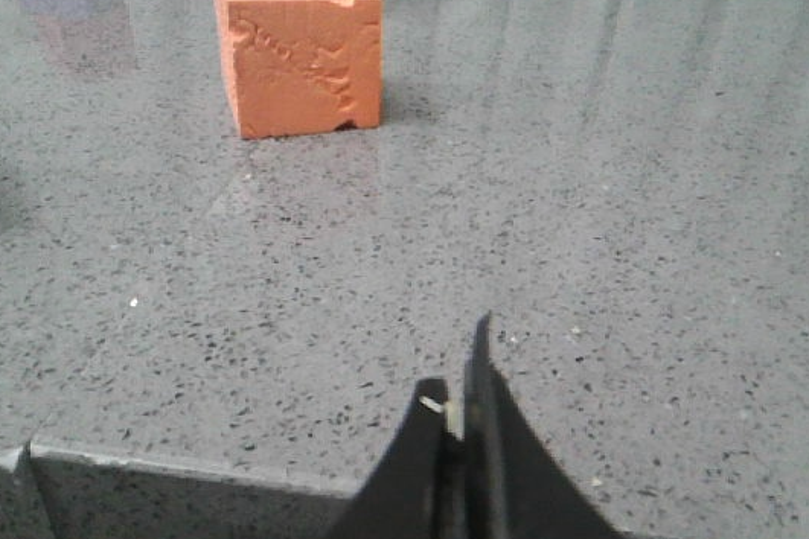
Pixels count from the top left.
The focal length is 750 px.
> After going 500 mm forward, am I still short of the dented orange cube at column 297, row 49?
no
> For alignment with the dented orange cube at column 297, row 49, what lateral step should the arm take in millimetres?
67 mm to the left
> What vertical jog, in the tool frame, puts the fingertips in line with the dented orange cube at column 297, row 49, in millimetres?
30 mm up
